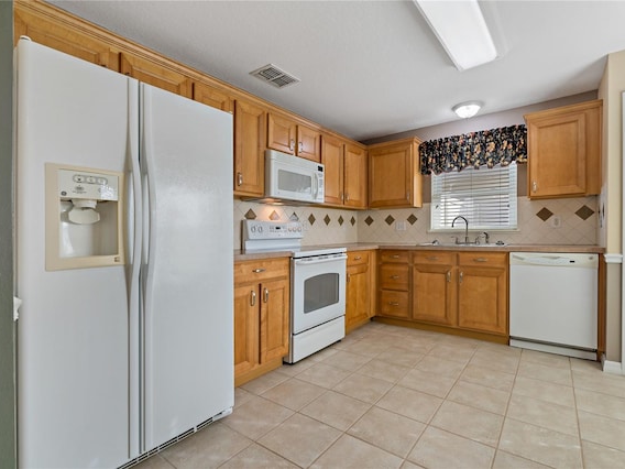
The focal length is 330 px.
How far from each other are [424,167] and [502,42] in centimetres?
179

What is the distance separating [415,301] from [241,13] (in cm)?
303

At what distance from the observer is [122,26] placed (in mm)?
2067

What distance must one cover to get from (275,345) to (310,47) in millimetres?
2206

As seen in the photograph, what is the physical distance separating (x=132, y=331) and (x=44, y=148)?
2.69 ft

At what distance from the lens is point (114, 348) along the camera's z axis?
4.67ft

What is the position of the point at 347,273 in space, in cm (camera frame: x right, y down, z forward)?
(36, 40, 336)

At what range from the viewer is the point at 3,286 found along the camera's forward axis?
0.47m

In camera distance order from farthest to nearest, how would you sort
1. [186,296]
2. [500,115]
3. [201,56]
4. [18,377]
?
1. [500,115]
2. [201,56]
3. [186,296]
4. [18,377]

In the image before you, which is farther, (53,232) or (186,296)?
(186,296)

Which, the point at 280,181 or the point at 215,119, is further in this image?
the point at 280,181

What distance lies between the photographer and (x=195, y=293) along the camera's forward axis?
1709 mm

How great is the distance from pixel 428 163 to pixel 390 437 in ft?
10.1

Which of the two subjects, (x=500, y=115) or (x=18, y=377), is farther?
(x=500, y=115)

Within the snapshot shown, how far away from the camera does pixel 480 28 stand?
6.60ft

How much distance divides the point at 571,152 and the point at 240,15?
297 centimetres

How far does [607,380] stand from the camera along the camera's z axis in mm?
2315

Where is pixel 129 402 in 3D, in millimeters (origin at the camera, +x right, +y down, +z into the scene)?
(-817, 749, 1470)

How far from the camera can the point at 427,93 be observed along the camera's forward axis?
9.89 feet

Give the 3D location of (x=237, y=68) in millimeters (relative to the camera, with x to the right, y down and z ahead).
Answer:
(-591, -1303, 2572)

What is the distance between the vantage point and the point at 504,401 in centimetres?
205

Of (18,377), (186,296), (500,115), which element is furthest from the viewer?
(500,115)

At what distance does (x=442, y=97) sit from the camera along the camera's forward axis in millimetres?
3105
